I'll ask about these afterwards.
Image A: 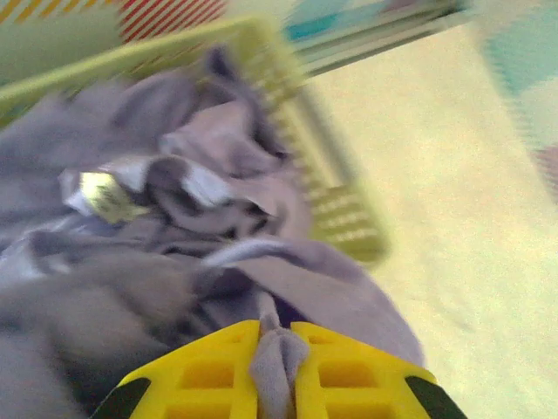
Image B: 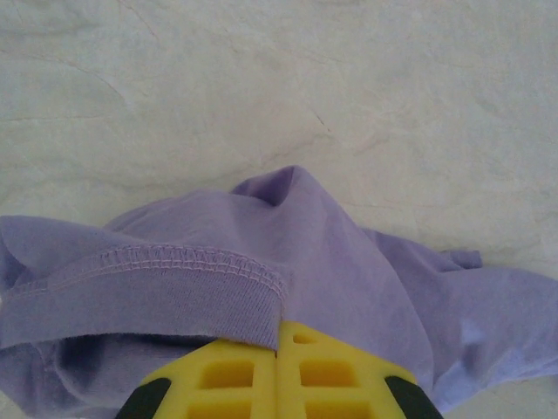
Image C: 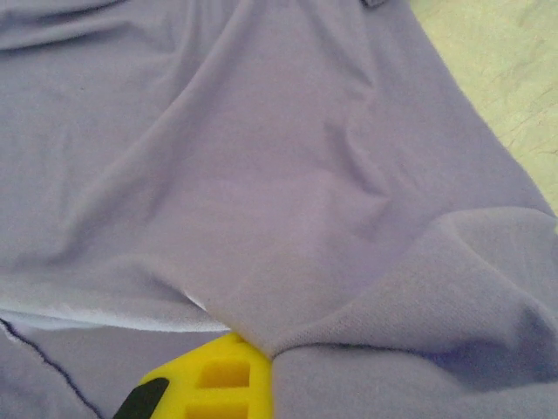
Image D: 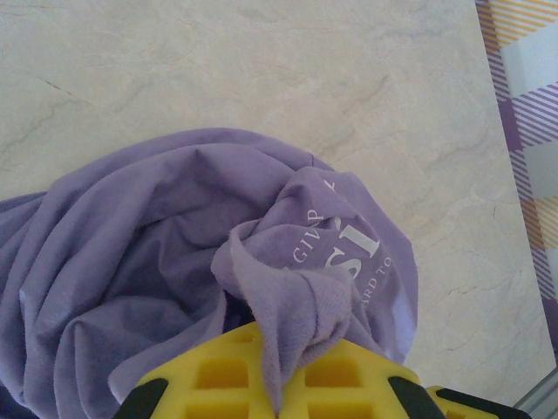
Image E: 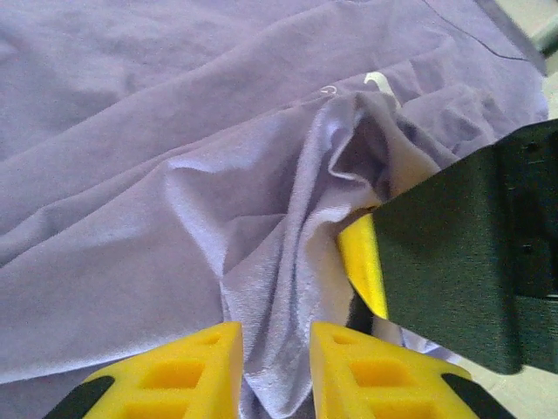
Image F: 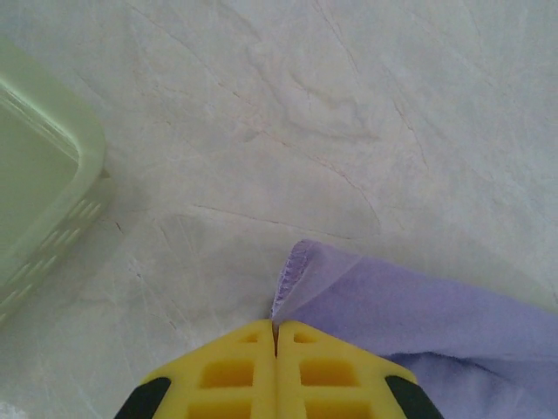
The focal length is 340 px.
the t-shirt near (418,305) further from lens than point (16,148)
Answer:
Yes
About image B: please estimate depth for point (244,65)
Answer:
It's about 28.1cm away.
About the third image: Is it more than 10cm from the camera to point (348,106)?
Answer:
Yes
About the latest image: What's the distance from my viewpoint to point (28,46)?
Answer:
Estimated at 17.2cm.
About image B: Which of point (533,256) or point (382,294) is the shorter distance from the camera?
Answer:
Point (382,294), by the look of it.
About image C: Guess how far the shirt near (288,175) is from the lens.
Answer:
About 25.1cm from the camera.
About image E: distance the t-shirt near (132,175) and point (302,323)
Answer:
Just about 9.5cm.
